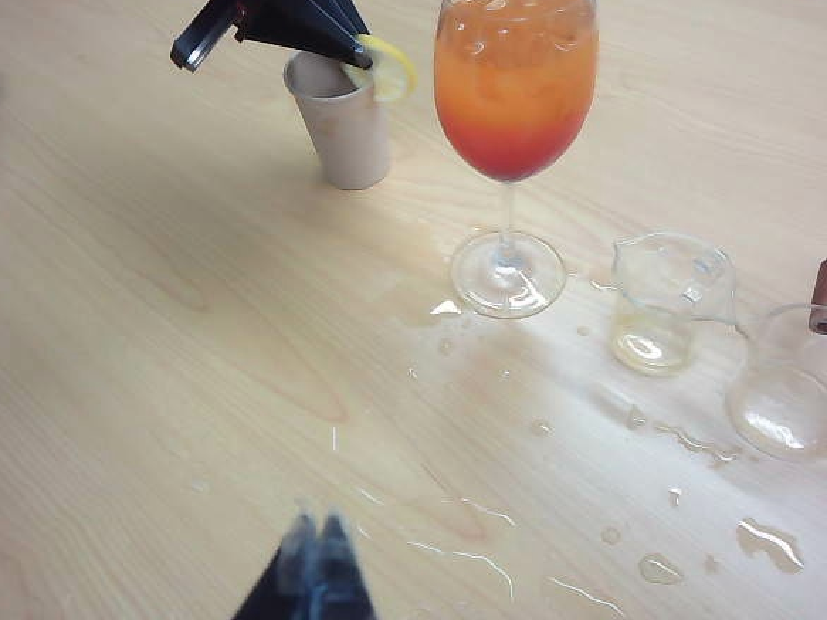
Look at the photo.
<question>Under 0.2 metres from my fingertips to the lemon slice located at <393, 74>?</question>
<answer>No</answer>
